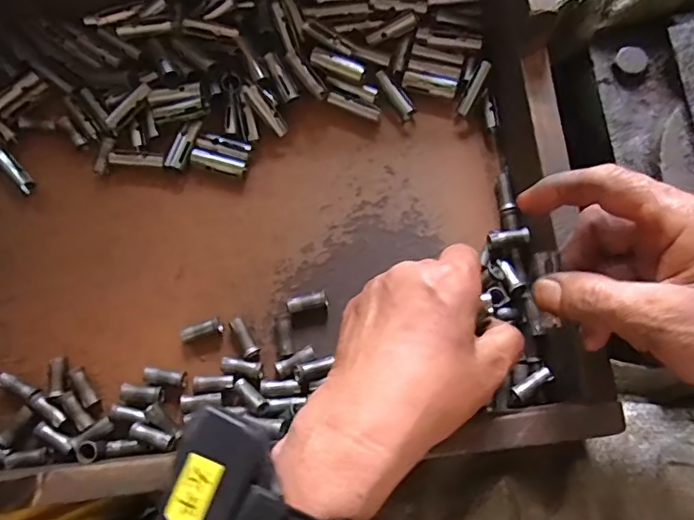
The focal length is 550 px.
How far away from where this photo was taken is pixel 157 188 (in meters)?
0.371

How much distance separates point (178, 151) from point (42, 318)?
13.9 centimetres

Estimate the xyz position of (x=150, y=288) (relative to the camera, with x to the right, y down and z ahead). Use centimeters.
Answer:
(-12.8, 1.9, 36.1)

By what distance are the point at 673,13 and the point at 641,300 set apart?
0.212 metres

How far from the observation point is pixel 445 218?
0.365 meters

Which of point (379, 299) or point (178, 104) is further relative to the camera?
point (178, 104)

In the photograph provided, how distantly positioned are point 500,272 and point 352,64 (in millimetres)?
166

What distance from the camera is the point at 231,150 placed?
1.203 feet

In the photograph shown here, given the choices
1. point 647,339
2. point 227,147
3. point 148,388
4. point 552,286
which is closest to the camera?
point 647,339

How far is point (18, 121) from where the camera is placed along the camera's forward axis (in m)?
0.374

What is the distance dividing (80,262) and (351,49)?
23.0 cm

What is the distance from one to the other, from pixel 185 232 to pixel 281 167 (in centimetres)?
7.7

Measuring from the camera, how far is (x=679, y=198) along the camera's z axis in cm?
23.2

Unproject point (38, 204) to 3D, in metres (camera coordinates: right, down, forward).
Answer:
(-0.207, -0.037, 0.371)

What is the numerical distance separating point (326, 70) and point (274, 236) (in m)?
0.117

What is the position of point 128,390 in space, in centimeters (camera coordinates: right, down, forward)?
(-13.1, 7.9, 33.3)

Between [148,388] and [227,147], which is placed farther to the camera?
[227,147]

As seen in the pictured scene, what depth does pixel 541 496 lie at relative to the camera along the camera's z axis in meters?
0.325

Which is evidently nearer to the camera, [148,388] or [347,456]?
[347,456]

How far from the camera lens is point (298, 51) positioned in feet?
1.213

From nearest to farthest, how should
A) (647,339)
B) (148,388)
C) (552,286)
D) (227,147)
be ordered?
(647,339) → (552,286) → (148,388) → (227,147)

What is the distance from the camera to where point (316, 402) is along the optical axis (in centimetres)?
25.5

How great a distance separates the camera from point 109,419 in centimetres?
33.2
